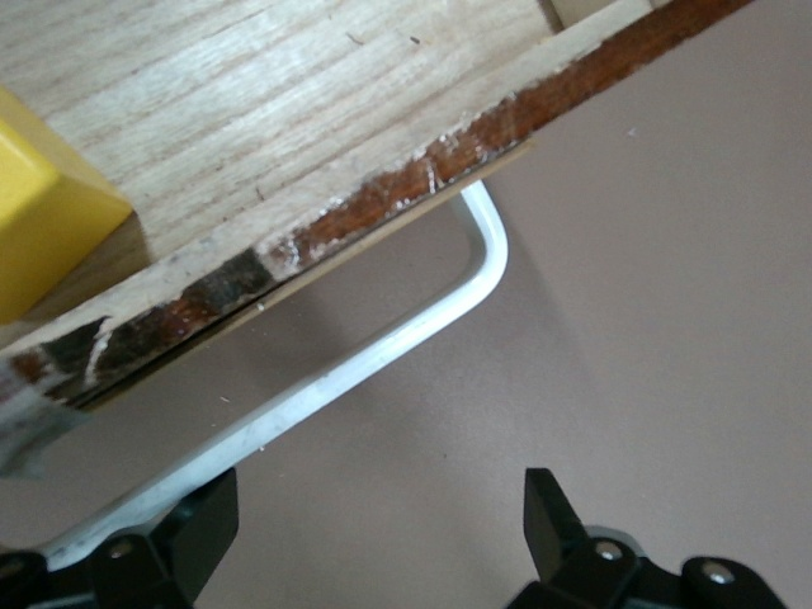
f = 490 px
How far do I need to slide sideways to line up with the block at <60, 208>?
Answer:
6.5 cm left
